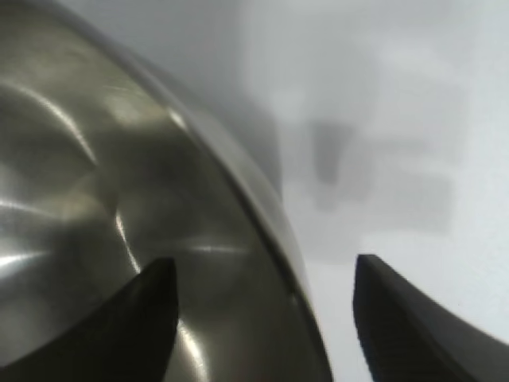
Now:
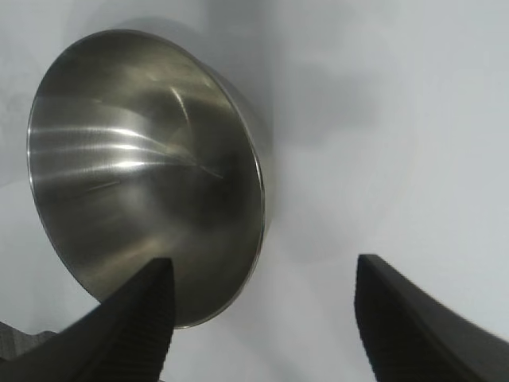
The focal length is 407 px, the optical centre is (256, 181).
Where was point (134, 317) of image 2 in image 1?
on the gripper
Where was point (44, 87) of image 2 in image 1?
out of view
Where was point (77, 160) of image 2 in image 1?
out of view
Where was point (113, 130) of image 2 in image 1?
out of view
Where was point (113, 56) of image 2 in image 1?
out of view
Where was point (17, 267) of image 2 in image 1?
out of view
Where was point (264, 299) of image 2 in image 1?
out of view
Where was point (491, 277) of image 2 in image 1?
out of view
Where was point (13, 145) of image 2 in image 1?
out of view
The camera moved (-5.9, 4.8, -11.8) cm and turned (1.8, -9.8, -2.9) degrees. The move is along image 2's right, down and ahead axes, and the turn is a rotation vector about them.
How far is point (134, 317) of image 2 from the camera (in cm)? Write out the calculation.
In image 1: it moves with the camera, so can't triangulate
Depth ≈ 8.8 cm
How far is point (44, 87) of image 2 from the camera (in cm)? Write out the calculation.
In image 1: out of view, so can't triangulate
Depth ≈ 27.6 cm
